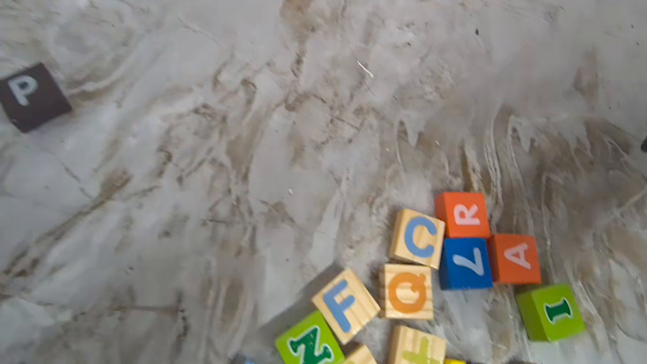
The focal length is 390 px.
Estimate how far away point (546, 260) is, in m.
0.28
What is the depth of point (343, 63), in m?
0.30
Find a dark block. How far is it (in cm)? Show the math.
Location: (28, 92)
Edge pixels: (18, 71), (43, 122)
Apparent size = √((43 − 18)² + (122 − 71)²) = 57 px
Physical size ≈ 3.2 cm
Distance from the camera = focal length × physical size / apparent size = 390 × 3.2 / 57 = 21.9 cm
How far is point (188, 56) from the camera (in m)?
0.28
